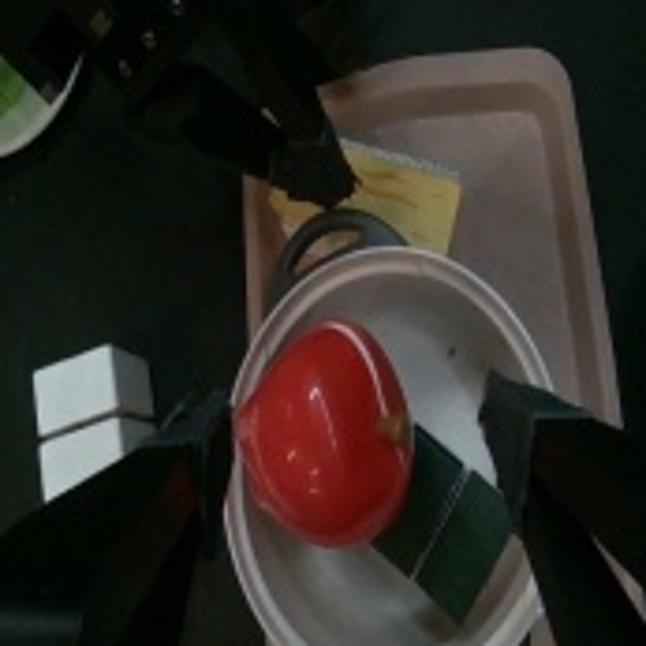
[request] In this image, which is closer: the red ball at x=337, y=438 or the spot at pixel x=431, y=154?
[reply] The red ball at x=337, y=438.
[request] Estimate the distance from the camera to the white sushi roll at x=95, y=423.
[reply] ~24.6 cm.
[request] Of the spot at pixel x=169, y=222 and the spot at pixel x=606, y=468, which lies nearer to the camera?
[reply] The spot at pixel x=606, y=468.
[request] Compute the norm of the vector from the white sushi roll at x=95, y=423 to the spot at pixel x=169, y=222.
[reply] ~8.8 cm.
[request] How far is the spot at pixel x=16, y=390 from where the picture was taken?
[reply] ~29.5 cm.
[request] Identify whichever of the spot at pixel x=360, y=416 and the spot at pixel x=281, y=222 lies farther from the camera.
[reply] The spot at pixel x=281, y=222.
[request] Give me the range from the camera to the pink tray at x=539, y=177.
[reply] ~26.6 cm.
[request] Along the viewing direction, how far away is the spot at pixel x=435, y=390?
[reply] ~24.4 cm.
